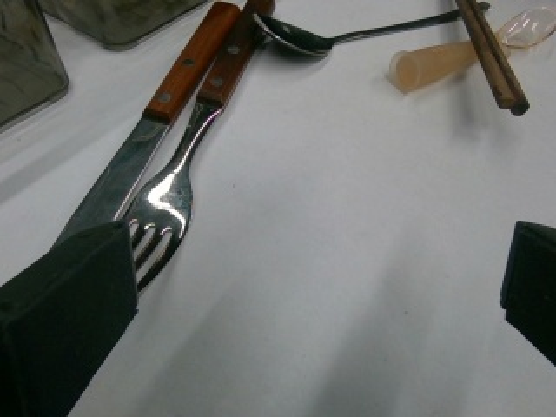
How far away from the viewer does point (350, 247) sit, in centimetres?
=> ~14.7 centimeters
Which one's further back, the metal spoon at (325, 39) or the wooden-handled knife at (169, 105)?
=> The metal spoon
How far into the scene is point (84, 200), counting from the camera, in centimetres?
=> ~14.1 centimeters
